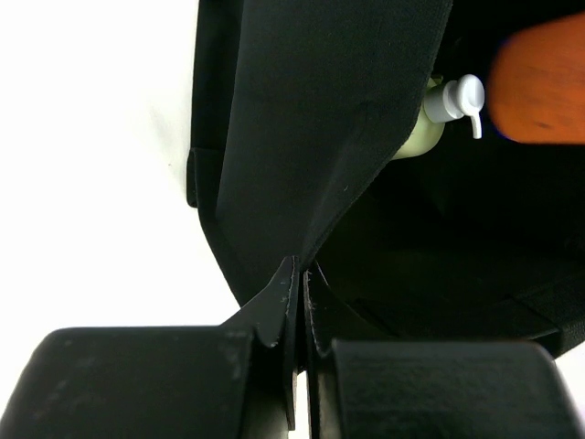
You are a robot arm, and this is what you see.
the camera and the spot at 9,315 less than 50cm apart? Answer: yes
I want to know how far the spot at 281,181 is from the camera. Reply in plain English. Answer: The depth is 18.2cm.
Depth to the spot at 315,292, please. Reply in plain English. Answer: Roughly 10.5cm.
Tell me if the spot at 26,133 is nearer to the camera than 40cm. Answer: yes
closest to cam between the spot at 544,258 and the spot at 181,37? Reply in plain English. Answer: I'd say the spot at 544,258.
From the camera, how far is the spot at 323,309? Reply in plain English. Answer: It's 9.1cm away.
